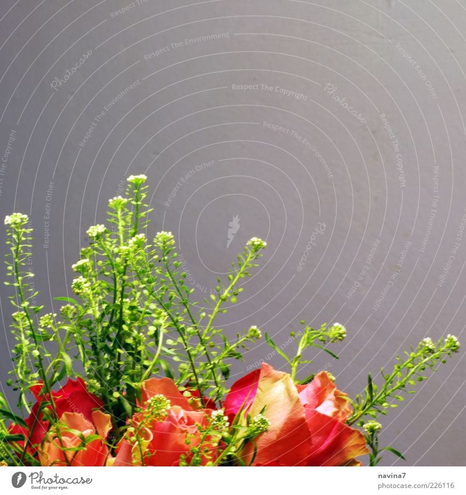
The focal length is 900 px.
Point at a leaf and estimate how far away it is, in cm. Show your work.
Pixel: (276, 348)
Edge pixels: (265, 333), (290, 363)
Apparent size = sqrt((290 - 265)**2 + (363 - 333)**2) = 39 px
True size ~ 1.8 cm
Distance = focal length * true size / apparent size = 900 * 1.8 / 39 = 41.5 cm
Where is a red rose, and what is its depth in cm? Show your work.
Pixel: (297, 420)
Edge pixels: (231, 389), (365, 453)
Apparent size = sqrt((365 - 231)**2 + (453 - 389)**2) = 148 px
True size ~ 6.2 cm
Distance = focal length * true size / apparent size = 900 * 6.2 / 148 = 37.7 cm
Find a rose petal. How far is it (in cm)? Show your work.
Pixel: (332, 441)
Edge pixels: (306, 418), (363, 455)
Apparent size = sqrt((363 - 306)**2 + (455 - 418)**2) = 68 px
True size ~ 2.8 cm
Distance = focal length * true size / apparent size = 900 * 2.8 / 68 = 37.1 cm
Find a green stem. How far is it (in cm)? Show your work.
Pixel: (32, 327)
Edge pixels: (16, 231), (62, 446)
Apparent size = sqrt((62 - 16)**2 + (446 - 231)**2) = 220 px
True size ~ 9.1 cm
Distance = focal length * true size / apparent size = 900 * 9.1 / 220 = 37.2 cm
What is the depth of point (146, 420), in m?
0.364
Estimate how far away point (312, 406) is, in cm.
37.6
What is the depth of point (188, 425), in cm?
36.2
